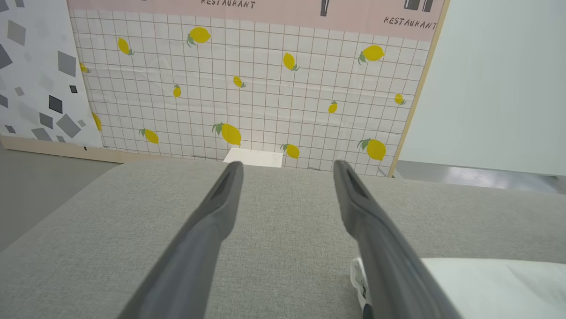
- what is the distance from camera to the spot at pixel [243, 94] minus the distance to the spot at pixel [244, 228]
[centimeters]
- 52.5 centimeters
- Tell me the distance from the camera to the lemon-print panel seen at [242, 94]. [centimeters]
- 81.2 centimeters
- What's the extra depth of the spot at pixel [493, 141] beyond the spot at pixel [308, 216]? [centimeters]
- 70.6 centimeters
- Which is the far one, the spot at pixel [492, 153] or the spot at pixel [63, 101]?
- the spot at pixel [492, 153]
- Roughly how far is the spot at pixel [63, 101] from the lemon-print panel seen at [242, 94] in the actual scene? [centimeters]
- 71.2 centimeters
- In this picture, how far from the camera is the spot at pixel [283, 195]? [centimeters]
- 35.3 centimeters
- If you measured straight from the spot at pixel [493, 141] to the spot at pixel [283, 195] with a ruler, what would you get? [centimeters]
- 115.9 centimeters
